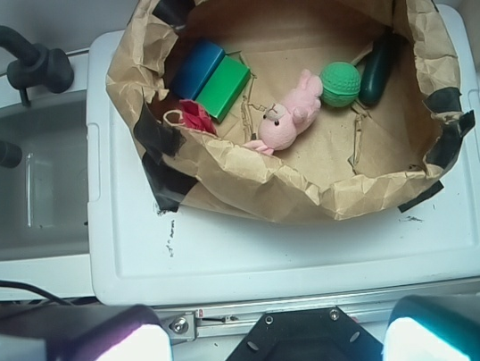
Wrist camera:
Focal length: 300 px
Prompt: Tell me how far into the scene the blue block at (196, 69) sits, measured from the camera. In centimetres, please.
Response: About 28 centimetres

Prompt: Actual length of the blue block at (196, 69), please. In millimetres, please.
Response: About 61 millimetres

